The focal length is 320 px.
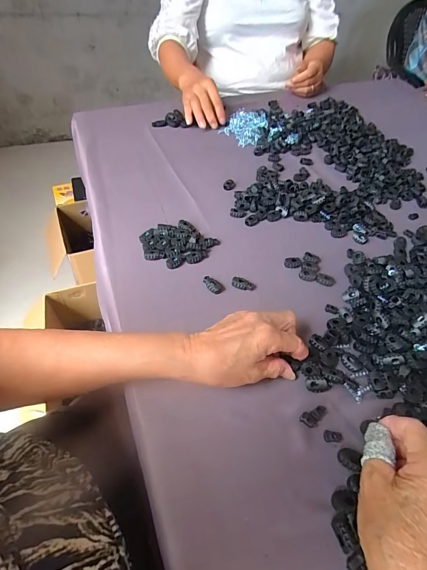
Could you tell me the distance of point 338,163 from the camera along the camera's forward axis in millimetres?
635

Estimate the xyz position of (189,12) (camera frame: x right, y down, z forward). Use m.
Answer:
(-0.066, -0.755, 0.888)

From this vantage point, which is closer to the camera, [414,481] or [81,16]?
[414,481]

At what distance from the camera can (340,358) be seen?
1.202 feet

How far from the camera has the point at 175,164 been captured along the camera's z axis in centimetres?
61.9

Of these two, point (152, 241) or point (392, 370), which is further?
point (152, 241)

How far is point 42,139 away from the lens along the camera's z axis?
1621 mm

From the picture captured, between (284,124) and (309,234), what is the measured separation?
341 mm

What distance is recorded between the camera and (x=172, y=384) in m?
0.33

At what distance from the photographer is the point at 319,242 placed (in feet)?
1.62

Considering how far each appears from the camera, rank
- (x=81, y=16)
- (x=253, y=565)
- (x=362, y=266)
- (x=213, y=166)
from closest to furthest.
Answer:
(x=253, y=565) < (x=362, y=266) < (x=213, y=166) < (x=81, y=16)

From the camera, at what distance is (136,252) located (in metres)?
0.46

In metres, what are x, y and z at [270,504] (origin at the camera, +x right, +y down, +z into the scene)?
(0.049, 0.188, 0.274)

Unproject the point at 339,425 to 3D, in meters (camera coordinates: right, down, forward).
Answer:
(0.128, 0.142, 0.324)

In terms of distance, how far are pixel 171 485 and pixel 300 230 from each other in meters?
0.39

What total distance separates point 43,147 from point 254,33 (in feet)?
4.01

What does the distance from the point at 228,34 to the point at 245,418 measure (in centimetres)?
104.3

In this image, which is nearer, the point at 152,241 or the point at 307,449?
the point at 307,449

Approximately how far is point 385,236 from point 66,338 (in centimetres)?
48.0

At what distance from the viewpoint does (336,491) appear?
284 mm

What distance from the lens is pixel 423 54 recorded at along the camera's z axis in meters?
1.19

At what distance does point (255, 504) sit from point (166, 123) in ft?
2.35

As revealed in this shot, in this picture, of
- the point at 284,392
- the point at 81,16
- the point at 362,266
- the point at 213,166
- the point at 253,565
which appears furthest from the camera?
the point at 81,16
